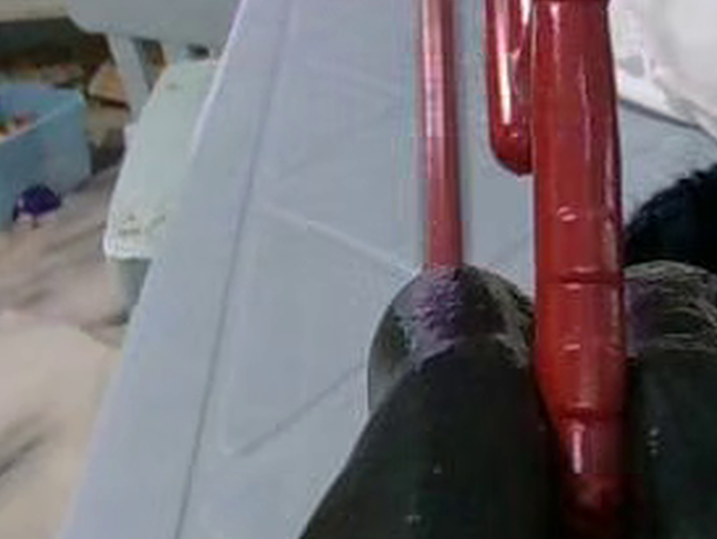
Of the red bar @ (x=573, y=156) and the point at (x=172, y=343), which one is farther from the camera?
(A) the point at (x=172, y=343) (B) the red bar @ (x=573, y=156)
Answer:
A
